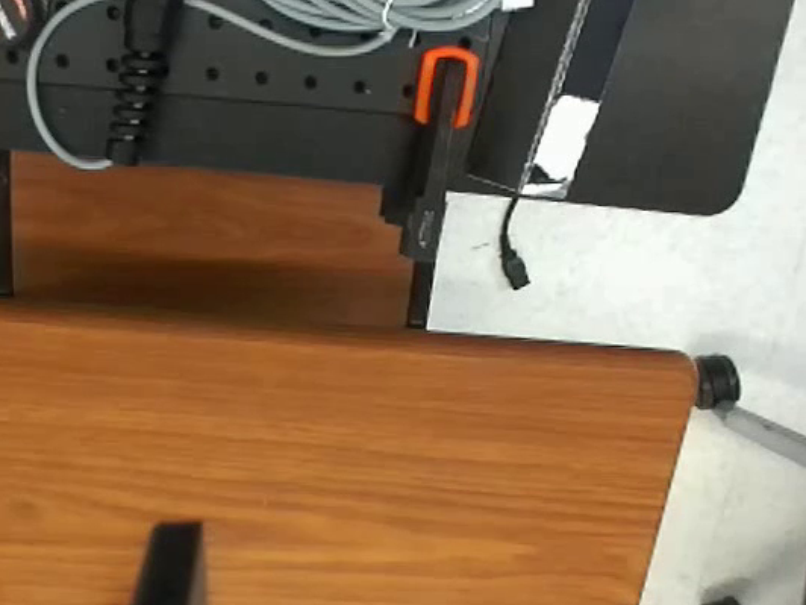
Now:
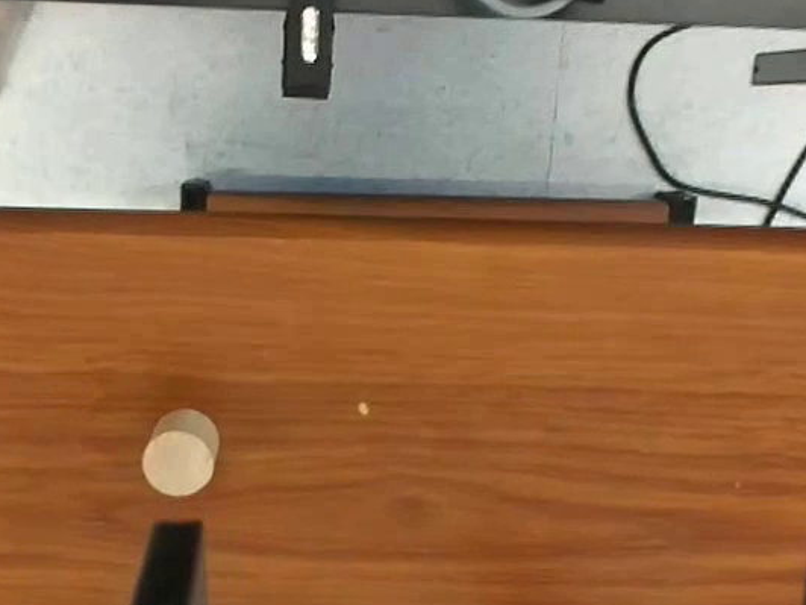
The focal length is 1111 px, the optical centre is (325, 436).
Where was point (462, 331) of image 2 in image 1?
[52, 387]
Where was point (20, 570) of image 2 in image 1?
out of view
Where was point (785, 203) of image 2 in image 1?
hidden
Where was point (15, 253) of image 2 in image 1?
out of view
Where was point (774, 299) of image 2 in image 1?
[280, 377]
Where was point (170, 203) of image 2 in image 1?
out of view
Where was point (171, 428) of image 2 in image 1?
out of view
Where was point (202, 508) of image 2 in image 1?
out of view
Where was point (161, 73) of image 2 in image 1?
out of view
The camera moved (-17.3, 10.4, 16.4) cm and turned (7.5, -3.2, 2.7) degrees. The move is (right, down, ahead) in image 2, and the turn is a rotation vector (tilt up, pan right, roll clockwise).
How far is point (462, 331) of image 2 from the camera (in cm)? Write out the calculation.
Same point in image 1: (52, 387)
Lens distortion: small
With the camera's turn undone = (52, 387) rotated by (-7.5, 3.2, -2.7) degrees = (118, 544)
Parallax in x = 118 − 462 = -344 px
Pixels from centre = 118 − 325 = -207 px
Depth = (focal length × move right − pixels from centre × move ahead) / parallax = (1111 × (-17.3) − (-207) × 16.4) / (-344) = (-19220.3 − (-3394.8)) / (-344) = -15825.5 / (-344) = 46.0 cm
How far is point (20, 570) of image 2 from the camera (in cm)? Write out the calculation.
Same point in image 1: out of view, so can't triangulate
Depth by eye ≈ 50.3 cm
